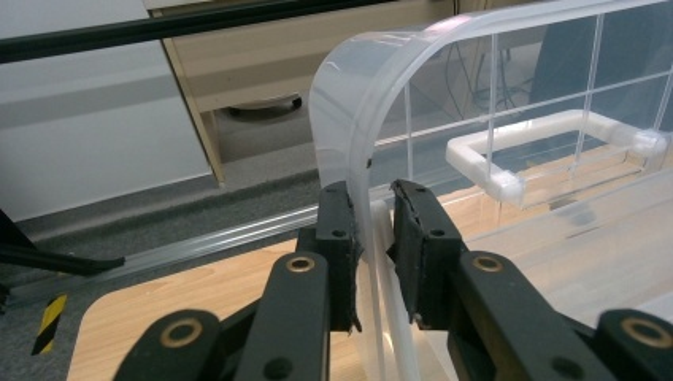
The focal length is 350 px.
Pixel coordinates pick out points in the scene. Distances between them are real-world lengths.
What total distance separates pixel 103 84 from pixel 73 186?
16.26 inches

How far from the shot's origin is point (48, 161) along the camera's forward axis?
44.78 inches

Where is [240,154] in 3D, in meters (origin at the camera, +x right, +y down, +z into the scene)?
(-0.440, -0.159, 1.568)

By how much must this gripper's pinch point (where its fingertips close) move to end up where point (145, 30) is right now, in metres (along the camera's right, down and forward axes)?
(-0.428, -0.354, 0.632)

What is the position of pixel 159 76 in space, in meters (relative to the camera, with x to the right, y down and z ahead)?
(-0.570, -0.362, 1.100)

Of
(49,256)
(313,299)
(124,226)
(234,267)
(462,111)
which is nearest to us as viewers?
(313,299)

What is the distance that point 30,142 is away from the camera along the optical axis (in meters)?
1.084

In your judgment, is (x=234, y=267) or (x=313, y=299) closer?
(x=313, y=299)

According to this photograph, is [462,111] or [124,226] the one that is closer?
[462,111]

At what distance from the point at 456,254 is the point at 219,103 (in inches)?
50.68

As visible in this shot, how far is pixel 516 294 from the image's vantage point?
62 mm

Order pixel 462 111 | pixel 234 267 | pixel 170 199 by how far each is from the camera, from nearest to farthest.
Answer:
pixel 462 111, pixel 234 267, pixel 170 199

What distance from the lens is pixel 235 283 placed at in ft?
1.197

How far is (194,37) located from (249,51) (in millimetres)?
177

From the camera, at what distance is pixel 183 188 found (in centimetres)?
137.2

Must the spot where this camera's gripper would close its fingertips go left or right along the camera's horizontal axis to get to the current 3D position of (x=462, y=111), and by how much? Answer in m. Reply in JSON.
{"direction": "right", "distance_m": 0.064}

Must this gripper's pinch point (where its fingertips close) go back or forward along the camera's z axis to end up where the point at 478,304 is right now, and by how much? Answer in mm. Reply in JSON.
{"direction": "back", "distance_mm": 51}

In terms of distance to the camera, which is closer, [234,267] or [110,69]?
[234,267]

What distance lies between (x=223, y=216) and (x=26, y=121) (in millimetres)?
655

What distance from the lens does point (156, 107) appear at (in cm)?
115.4

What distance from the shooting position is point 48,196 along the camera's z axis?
120.8 centimetres

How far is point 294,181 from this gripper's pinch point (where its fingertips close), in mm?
1315

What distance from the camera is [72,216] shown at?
1277 millimetres

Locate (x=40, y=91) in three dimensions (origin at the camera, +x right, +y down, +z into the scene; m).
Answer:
(-0.877, -0.291, 1.010)

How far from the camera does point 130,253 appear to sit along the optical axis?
1.187 meters

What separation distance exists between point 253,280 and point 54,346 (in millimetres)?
956

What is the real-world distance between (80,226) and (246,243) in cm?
66.7
